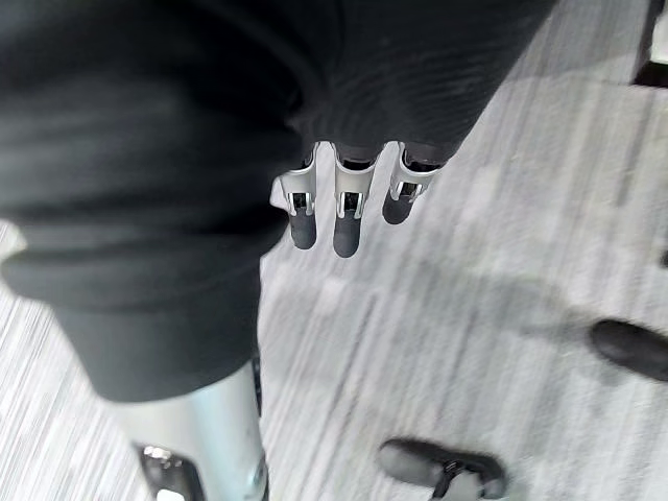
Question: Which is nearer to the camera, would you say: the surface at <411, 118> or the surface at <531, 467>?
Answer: The surface at <411, 118>.

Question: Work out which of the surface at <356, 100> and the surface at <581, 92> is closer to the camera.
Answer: The surface at <356, 100>.

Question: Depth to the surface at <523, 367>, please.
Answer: 47 cm.

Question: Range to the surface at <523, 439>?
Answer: 46 cm.

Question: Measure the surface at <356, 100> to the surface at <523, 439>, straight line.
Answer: 56 cm.

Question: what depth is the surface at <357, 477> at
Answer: 51 cm.

